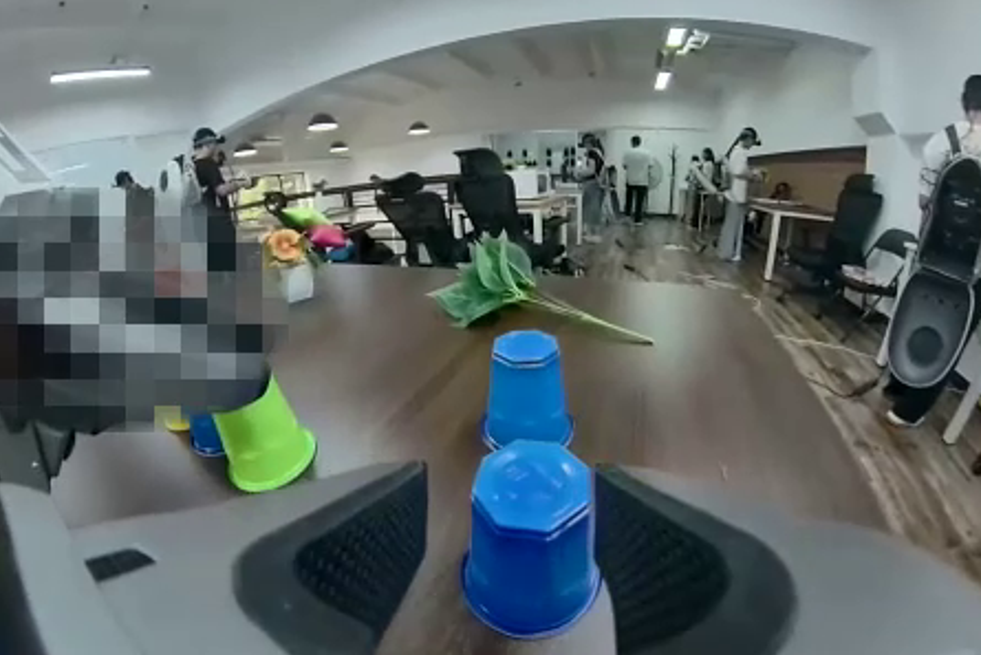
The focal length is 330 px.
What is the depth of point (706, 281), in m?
2.90
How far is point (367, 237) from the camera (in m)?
2.40
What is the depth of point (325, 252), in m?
2.22
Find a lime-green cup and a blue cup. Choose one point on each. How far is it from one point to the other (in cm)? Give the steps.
Lime-green cup: at (270, 448), depth ≈ 19.5 cm
Blue cup: at (523, 384), depth ≈ 21.8 cm
Difference across the image ≈ 18.6 cm
Depth difference = 21.8 - 19.5 = 2.3 cm
Total distance = √(difference across the image² + depth difference²) = √(18.6² + 2.3²) = 18.7 cm
